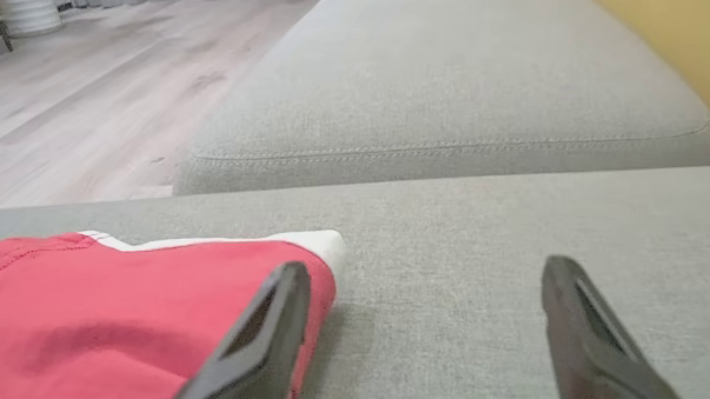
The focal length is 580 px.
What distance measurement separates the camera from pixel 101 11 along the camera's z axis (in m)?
3.634

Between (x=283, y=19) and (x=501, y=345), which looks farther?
(x=283, y=19)

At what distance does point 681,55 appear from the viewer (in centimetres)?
69.1

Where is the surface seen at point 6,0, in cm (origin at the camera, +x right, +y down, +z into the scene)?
(-158.2, -90.5, 285.0)

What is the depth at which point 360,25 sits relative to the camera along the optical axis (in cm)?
84.5

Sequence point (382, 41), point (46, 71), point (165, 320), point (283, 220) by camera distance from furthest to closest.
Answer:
point (46, 71), point (382, 41), point (283, 220), point (165, 320)

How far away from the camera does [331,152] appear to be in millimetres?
562

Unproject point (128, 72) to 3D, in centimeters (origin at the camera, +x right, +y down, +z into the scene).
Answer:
(-83.4, -47.0, 228.8)

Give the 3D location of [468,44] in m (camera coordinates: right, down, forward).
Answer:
(0.137, -0.188, 0.704)

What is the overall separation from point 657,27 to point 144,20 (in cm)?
294.7

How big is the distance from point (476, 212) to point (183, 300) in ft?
0.629

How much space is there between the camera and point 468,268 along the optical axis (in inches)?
11.09

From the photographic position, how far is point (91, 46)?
2.749 metres

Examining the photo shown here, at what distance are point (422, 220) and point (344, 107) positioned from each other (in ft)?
0.940

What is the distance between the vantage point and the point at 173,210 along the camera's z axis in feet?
1.319

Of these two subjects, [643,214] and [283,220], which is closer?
[643,214]

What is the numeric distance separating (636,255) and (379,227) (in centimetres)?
13.8

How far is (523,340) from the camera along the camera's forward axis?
0.759ft

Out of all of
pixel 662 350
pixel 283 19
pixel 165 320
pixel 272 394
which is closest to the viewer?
pixel 272 394

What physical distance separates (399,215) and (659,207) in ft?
0.500

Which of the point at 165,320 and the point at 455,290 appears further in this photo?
the point at 455,290

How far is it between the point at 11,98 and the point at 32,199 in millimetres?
993

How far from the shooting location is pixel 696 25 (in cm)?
64.8
